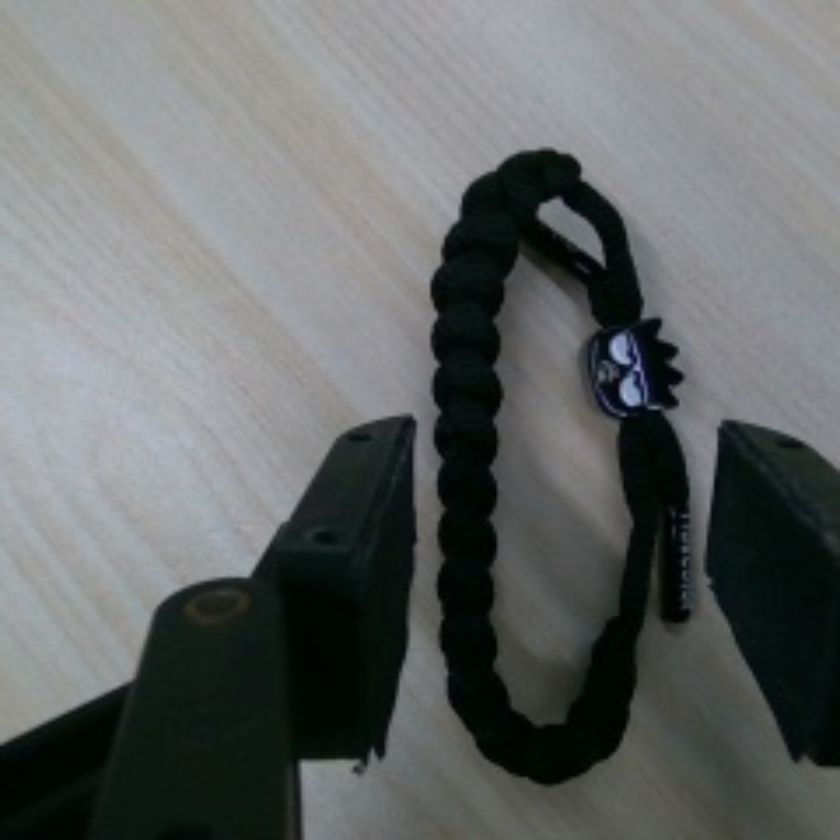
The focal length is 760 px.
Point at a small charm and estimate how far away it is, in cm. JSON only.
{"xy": [631, 376], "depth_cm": 11.3}
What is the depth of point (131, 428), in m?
0.125
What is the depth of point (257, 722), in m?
0.053
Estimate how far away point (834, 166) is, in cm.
12.6
